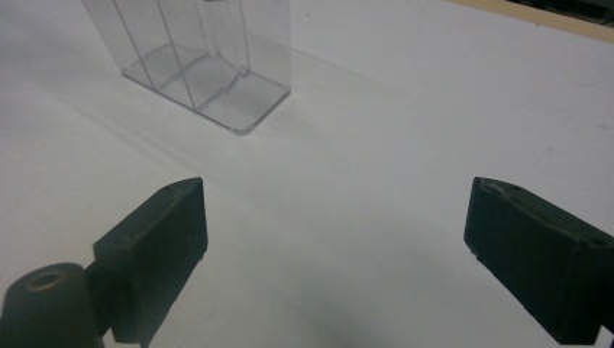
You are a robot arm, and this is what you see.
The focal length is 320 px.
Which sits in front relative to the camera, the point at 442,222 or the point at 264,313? point at 264,313
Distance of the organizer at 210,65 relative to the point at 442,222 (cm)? 15.6
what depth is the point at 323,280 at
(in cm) 15.3
